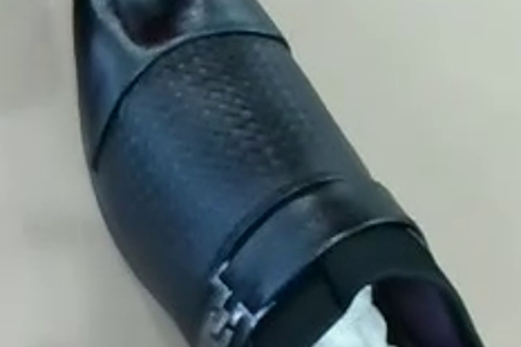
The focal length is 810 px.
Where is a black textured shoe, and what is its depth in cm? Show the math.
Location: (242, 207)
Endpoints: (172, 318), (374, 181)
Size in pixels = sqrt((374 - 172)^2 + (318 - 181)^2) = 244 px
True size: about 8.2 cm
Depth = focal length * true size / size in pixels = 810 * 8.2 / 244 = 27.2 cm
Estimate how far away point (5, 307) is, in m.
0.314
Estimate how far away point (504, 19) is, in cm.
35.1
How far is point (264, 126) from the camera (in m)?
0.271
